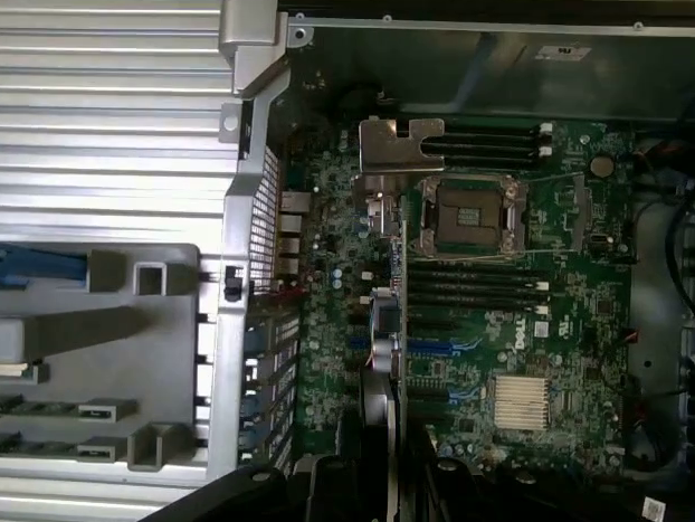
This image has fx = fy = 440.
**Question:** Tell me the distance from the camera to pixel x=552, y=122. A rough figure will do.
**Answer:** Roughly 0.39m.

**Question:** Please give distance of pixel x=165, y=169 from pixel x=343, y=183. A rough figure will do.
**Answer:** Roughly 0.18m.

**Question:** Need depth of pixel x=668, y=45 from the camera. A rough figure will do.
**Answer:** Roughly 0.26m.

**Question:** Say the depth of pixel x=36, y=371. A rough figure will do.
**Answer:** Roughly 0.41m.

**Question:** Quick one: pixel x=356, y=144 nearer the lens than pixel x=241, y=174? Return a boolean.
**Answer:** False

